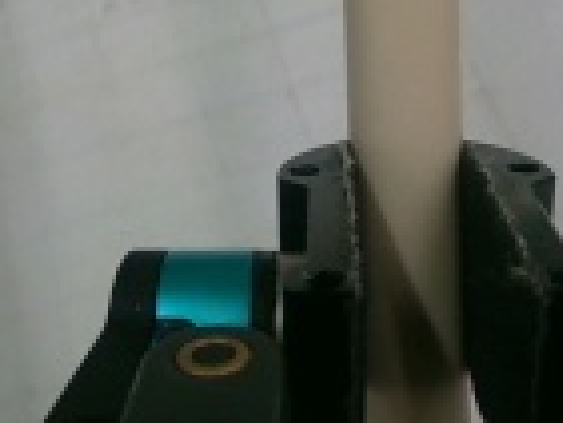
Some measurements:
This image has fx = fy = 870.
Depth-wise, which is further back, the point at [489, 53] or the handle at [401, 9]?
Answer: the point at [489, 53]
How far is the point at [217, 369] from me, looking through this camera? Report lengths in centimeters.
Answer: approximately 7 cm
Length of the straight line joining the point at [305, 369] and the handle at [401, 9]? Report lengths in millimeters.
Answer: approximately 41 mm
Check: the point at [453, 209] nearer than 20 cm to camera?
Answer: yes
